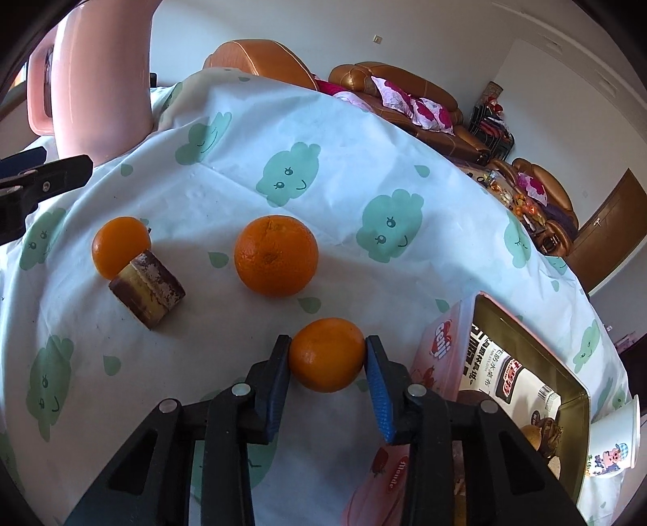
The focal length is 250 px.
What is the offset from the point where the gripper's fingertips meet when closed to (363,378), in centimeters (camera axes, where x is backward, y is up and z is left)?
(0.0, -1.9, -2.0)

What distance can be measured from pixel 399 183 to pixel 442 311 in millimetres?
105

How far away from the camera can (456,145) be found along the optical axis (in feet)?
7.007

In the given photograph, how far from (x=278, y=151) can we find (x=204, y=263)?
11.8 cm

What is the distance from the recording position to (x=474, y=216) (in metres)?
0.175

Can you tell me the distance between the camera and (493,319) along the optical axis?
136 millimetres

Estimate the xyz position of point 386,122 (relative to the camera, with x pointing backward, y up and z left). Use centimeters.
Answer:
(-19.3, 14.5, -5.6)

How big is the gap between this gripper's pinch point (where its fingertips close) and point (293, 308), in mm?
30

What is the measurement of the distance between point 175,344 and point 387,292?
136 mm

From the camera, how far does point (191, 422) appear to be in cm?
6.0

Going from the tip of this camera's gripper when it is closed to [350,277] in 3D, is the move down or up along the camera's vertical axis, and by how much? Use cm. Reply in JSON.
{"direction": "up", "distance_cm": 3.7}

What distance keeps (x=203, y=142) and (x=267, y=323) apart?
0.609 ft

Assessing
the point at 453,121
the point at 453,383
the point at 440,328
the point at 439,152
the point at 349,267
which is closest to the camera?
the point at 453,383

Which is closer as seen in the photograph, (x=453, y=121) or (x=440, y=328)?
(x=440, y=328)

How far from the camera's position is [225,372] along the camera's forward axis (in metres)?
0.110

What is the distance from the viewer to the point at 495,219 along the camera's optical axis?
0.572 feet

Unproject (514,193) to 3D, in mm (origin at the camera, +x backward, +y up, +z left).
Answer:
(-1588, 731, -1610)

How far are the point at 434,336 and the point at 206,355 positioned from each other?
12.9 cm

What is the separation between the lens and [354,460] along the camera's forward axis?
3.97 inches

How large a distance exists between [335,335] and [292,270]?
3.9cm

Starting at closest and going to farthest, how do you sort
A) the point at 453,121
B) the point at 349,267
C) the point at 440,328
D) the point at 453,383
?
the point at 453,383, the point at 440,328, the point at 349,267, the point at 453,121

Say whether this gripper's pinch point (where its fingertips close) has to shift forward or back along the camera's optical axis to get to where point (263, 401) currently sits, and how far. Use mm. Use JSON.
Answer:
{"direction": "back", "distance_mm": 58}

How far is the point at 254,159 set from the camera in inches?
7.52

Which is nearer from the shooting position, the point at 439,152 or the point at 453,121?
the point at 439,152

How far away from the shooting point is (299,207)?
0.187 m

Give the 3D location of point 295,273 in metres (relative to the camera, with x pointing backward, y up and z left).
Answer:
(-0.124, 0.003, 0.015)

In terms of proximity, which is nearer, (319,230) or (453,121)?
(319,230)
